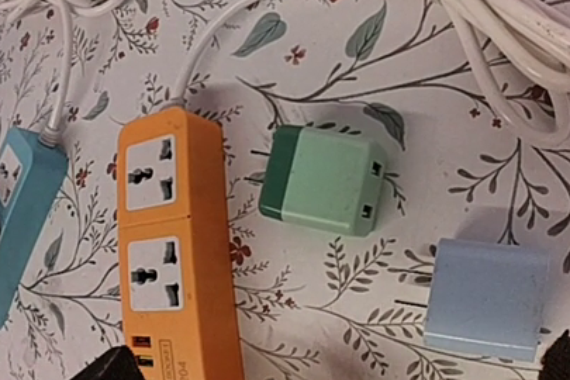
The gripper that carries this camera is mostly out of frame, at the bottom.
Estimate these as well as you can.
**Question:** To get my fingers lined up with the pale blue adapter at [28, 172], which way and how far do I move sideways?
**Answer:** Left 20.0 centimeters.

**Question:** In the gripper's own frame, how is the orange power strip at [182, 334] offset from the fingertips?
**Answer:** Left 6.9 centimeters; down 7.6 centimeters; forward 7.4 centimeters.

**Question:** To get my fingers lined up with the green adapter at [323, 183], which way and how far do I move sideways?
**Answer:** Left 0.6 centimeters.

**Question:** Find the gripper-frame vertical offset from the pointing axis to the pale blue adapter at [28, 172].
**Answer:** Down 5.2 centimeters.

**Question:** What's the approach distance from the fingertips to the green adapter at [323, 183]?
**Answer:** 10.1 centimeters.

